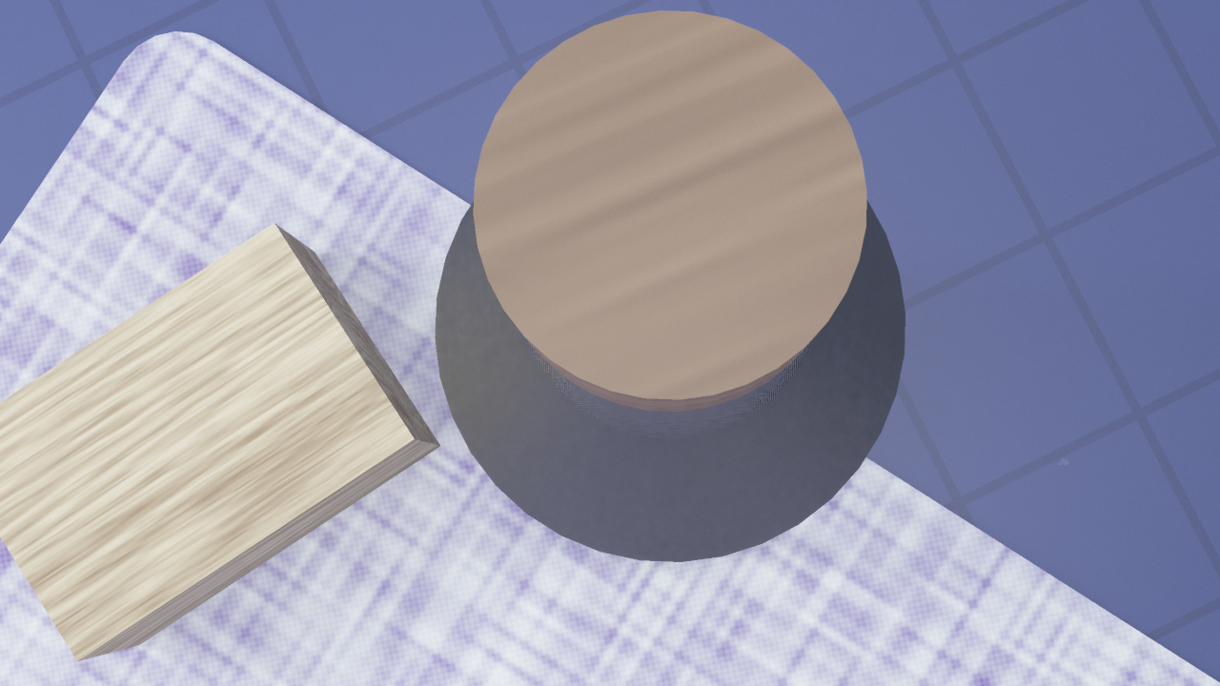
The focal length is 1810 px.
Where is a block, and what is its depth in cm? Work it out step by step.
Location: (197, 444)
Edges: (112, 328), (264, 561)
Span in pixels = sqrt((264 - 112)**2 + (561 - 328)**2) = 278 px
Real span ~ 5.4 cm
Depth = focal length * real span / span in pixels = 1810 * 5.4 / 278 = 35.2 cm
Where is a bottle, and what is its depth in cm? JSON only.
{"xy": [670, 292], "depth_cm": 13.7}
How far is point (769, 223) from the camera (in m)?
0.14
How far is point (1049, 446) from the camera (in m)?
0.36
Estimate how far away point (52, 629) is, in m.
0.37
